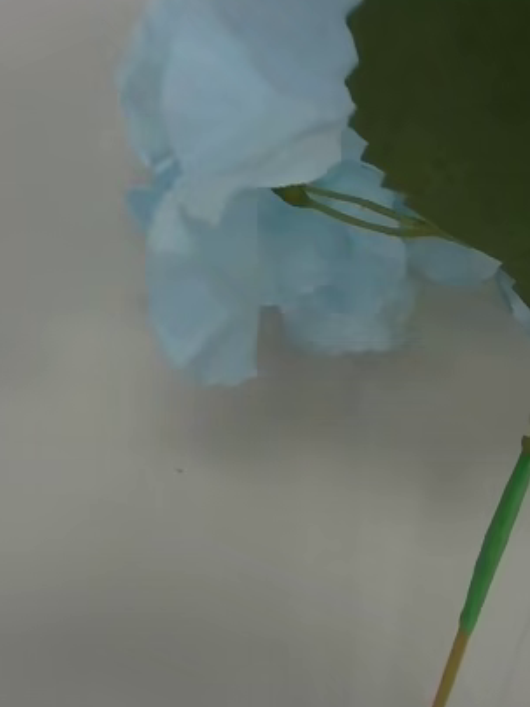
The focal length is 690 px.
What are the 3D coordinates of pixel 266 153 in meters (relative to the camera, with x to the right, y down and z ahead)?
(0.000, -0.028, 0.102)

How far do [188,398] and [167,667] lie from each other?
0.07 meters

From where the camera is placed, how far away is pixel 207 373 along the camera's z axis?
0.12 metres

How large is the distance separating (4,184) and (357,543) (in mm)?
125

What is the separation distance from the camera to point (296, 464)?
0.18 metres

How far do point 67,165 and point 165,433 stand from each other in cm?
6.7

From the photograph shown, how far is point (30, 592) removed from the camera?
0.17 m

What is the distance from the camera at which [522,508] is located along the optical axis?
0.19 meters

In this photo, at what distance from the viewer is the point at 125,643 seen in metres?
0.17

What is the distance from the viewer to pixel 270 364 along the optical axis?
17.6 centimetres

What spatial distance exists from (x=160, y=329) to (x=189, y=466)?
68mm

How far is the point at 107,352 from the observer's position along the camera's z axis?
0.17m

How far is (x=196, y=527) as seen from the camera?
174 mm

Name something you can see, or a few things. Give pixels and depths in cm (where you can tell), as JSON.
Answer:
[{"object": "stem", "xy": [485, 566], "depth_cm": 19.0}, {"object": "bloom", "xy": [252, 217]}]

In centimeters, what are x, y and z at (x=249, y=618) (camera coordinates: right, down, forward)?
(-0.4, 7.1, 17.8)
